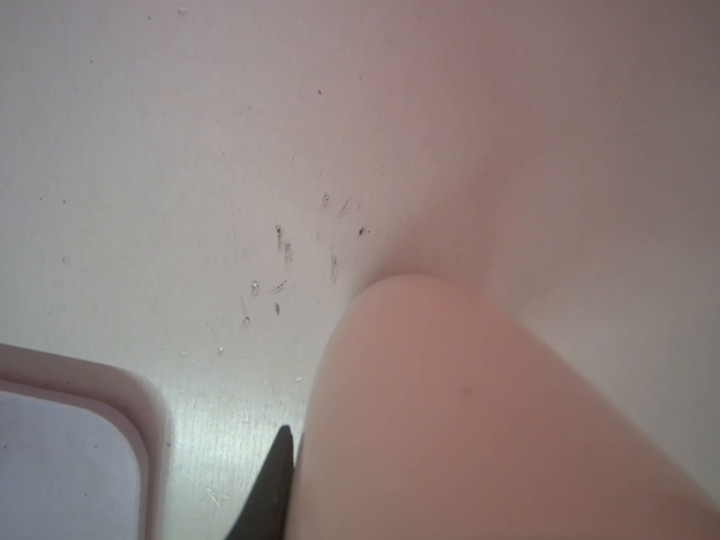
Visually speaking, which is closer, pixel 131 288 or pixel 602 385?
pixel 131 288

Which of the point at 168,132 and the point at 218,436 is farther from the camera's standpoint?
the point at 218,436

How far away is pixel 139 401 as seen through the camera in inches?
5.77

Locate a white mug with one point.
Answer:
(463, 421)

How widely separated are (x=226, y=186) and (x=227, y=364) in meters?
0.084

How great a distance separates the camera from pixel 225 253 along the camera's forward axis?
14.0 cm

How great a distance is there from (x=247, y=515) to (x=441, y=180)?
13.3cm

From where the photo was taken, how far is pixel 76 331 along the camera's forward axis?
0.139 meters

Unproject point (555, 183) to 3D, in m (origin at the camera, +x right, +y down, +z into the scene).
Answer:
(0.084, -0.036, 0.147)

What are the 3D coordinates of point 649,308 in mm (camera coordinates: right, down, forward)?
(127, 16, 157)

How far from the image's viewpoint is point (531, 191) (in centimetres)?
14.6

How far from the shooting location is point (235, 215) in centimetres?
13.8

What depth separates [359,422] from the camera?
0.236 ft

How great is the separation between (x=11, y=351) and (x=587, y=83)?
1.006ft

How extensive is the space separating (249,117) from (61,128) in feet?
0.306

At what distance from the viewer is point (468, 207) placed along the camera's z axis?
5.72 inches

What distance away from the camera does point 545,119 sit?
0.143 m
